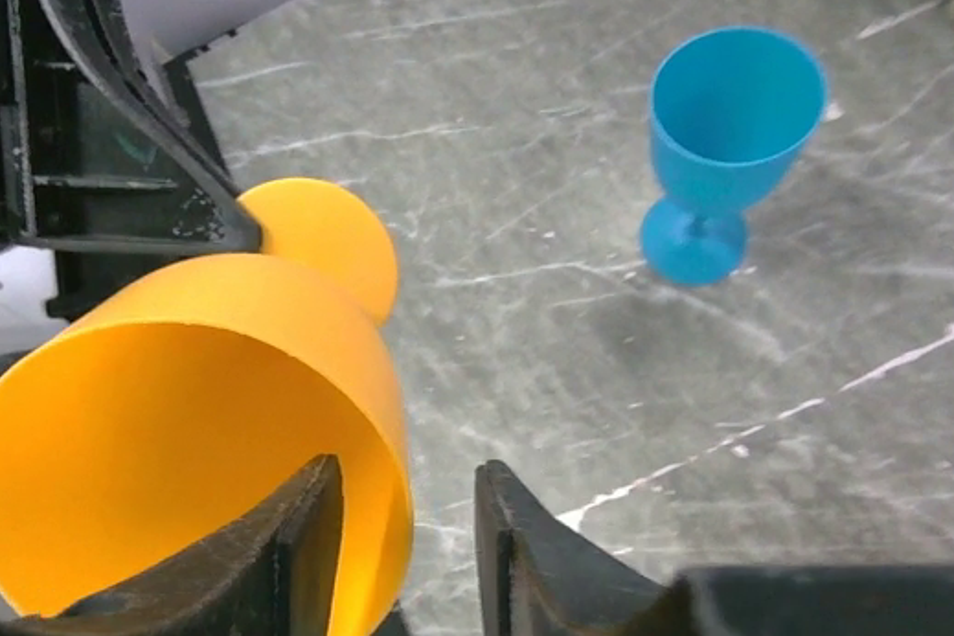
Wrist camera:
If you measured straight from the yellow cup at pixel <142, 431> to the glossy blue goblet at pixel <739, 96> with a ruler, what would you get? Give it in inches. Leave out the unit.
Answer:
14.9
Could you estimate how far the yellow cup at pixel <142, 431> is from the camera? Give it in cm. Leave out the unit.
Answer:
16.7
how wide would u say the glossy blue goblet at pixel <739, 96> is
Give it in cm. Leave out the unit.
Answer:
7.6
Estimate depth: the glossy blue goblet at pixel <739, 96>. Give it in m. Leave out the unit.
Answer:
0.404
